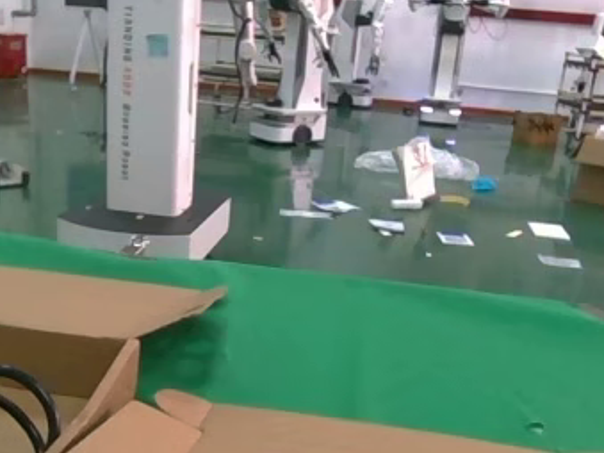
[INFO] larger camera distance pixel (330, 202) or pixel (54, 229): Pixel (330, 202)
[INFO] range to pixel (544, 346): 0.65 m
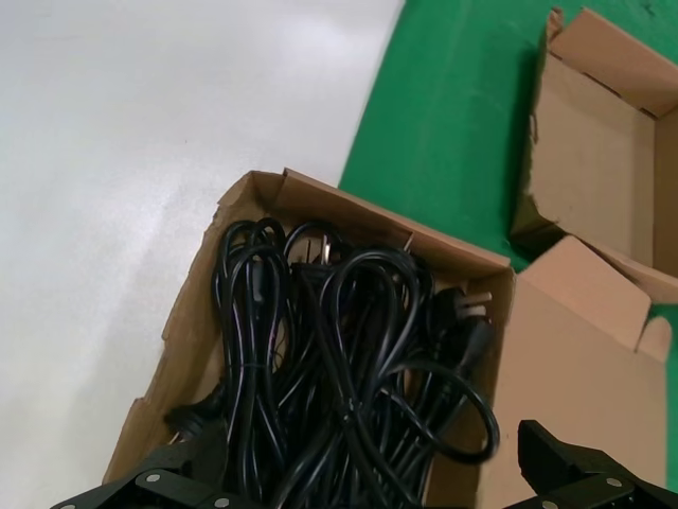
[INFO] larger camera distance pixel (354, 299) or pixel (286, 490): Pixel (354, 299)
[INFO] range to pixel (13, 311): 0.25 m
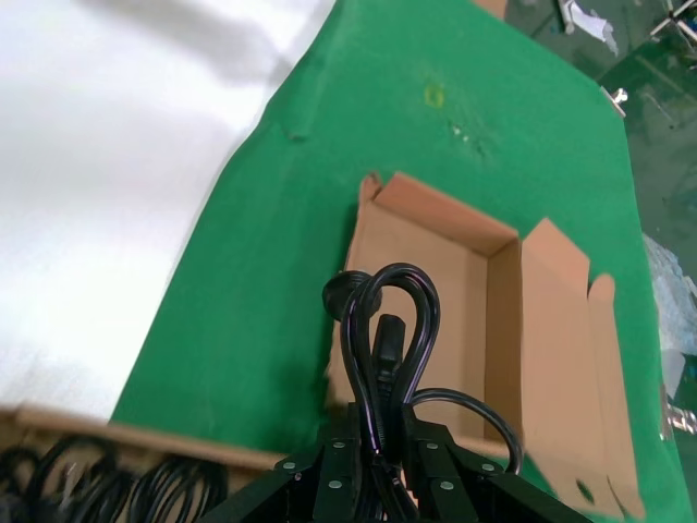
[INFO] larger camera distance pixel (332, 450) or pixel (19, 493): Pixel (19, 493)
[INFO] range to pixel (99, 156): 0.39 m
